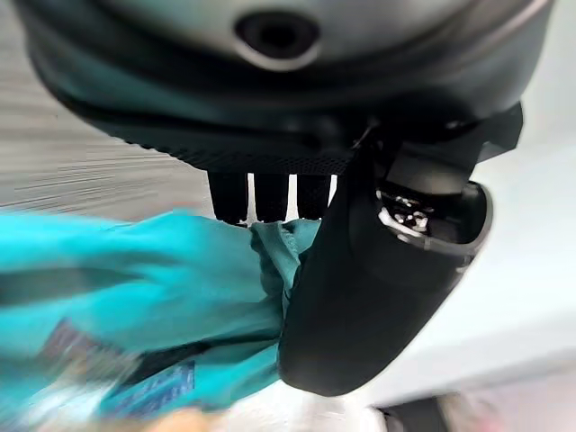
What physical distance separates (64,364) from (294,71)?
17.5 centimetres

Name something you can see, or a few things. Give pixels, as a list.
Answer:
- fabric (153, 296)

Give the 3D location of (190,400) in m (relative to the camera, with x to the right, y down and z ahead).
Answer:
(-0.048, 0.076, 0.119)

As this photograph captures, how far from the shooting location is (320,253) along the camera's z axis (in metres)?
0.066

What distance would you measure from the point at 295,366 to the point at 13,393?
130 mm

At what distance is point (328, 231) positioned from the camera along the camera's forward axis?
6.4cm

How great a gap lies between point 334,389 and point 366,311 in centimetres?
4.1

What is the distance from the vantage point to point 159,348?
0.120m

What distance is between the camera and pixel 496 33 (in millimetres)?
41

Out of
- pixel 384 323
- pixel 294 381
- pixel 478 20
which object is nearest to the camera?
pixel 478 20

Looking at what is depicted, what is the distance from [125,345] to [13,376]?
49mm

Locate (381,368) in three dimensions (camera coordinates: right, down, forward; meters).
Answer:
(0.023, 0.041, 0.078)

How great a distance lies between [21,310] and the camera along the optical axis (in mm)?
117

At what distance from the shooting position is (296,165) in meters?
0.080

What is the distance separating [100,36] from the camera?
0.041m

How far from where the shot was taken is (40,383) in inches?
4.90

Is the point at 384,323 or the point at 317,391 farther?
the point at 317,391

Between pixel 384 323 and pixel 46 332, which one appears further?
pixel 46 332
